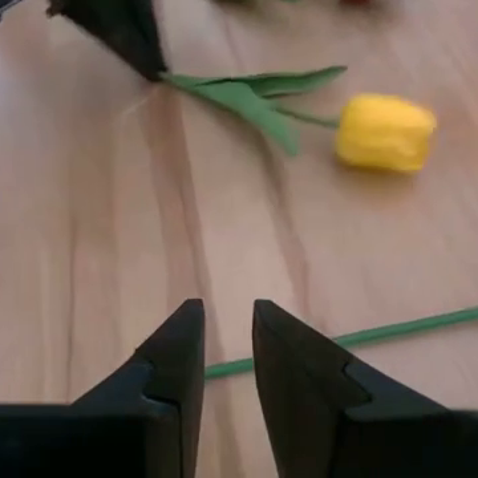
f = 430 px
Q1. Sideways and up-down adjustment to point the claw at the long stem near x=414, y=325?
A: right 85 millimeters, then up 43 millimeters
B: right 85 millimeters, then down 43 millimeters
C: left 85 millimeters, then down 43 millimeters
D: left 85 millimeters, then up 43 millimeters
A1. B

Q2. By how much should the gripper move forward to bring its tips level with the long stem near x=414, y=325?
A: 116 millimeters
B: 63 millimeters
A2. B

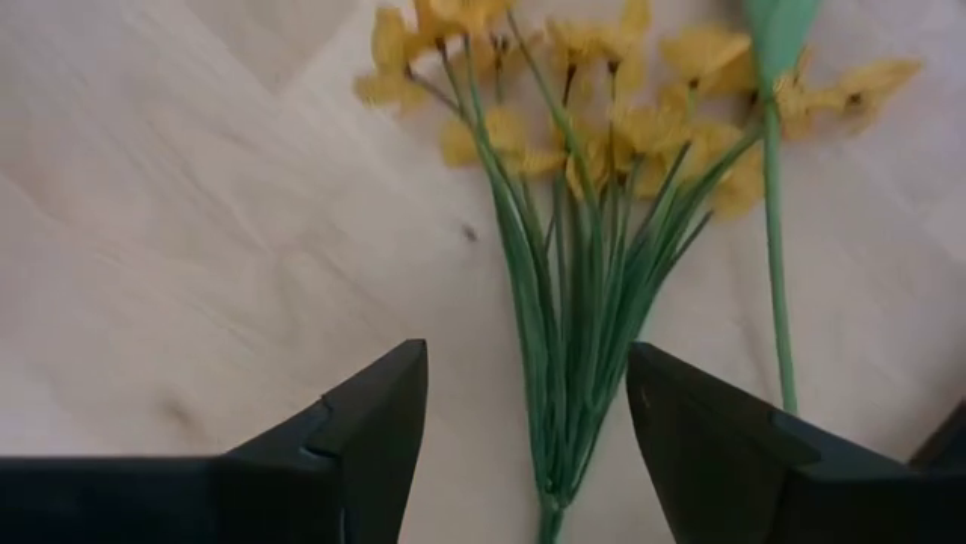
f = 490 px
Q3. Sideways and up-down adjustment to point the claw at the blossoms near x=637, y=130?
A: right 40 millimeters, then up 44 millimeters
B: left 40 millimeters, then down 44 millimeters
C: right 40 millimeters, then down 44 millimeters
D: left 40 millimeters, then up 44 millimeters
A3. A

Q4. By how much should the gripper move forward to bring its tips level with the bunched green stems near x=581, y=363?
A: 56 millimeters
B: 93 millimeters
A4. A

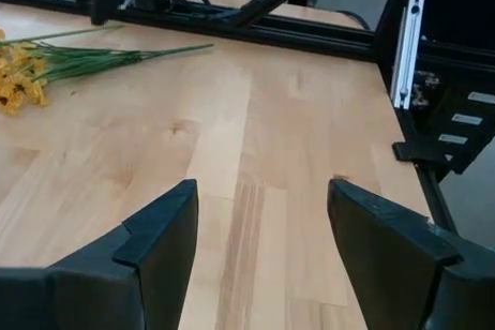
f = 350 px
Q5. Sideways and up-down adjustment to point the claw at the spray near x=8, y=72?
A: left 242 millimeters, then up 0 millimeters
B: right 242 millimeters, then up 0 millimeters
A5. A

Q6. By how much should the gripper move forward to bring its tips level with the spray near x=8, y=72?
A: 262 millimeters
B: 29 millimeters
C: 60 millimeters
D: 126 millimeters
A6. A

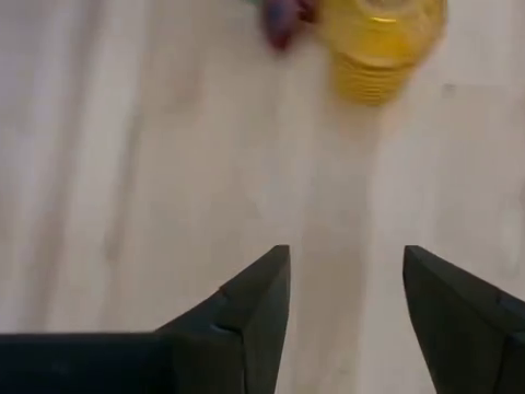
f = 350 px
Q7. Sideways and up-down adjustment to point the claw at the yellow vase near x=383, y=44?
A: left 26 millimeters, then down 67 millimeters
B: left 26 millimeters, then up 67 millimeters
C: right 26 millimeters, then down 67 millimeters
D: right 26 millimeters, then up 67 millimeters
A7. D

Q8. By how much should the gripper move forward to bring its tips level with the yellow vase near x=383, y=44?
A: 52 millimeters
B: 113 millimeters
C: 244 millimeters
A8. B

